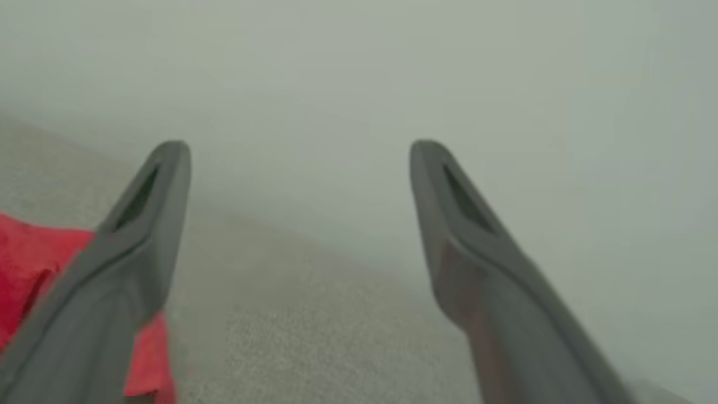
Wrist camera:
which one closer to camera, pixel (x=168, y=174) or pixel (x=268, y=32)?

Pixel (x=168, y=174).

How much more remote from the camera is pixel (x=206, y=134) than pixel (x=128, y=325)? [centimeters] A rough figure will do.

55 cm.

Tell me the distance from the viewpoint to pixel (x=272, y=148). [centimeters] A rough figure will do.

62 cm.

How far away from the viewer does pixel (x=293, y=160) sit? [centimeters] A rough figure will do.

62 cm.

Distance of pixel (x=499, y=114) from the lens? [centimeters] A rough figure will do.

55 cm.

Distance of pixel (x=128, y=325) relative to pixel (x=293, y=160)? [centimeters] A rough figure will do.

55 cm.

